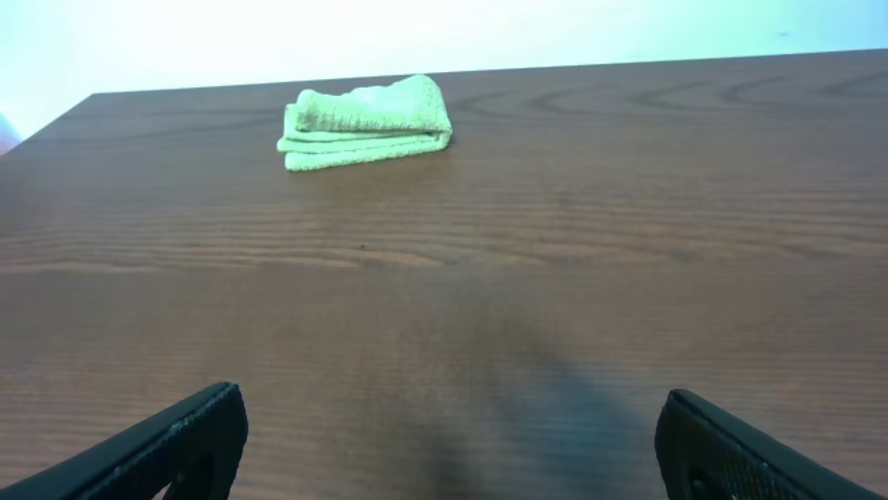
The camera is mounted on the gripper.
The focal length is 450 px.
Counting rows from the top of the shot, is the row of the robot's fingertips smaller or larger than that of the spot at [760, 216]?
The row number is larger for the robot's fingertips.
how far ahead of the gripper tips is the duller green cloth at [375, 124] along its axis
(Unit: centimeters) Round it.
Around 37 centimeters forward.
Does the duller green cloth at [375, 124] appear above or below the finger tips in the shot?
The duller green cloth at [375, 124] appears above the finger tips in the shot.
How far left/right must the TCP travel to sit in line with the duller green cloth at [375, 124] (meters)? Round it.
0.07 meters to the left, approximately.
